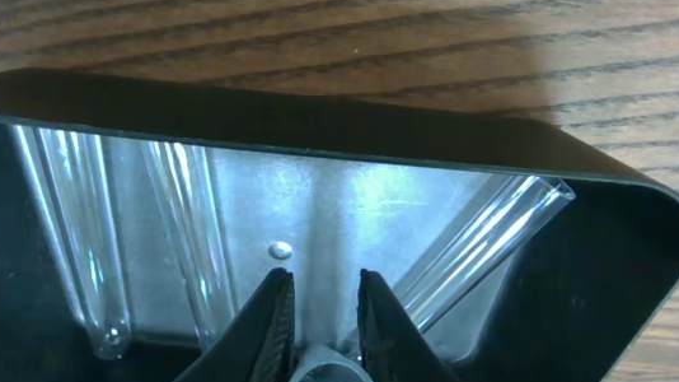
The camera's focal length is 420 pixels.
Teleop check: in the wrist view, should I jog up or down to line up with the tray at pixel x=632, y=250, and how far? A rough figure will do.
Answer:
In end-effector coordinates, the vertical delta from the gripper's pointing axis to the tray at pixel x=632, y=250 is 1 centimetre up.
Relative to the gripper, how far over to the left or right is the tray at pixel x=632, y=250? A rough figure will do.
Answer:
Relative to the jaws, the side-to-side position of the tray at pixel x=632, y=250 is 7 centimetres to the right.
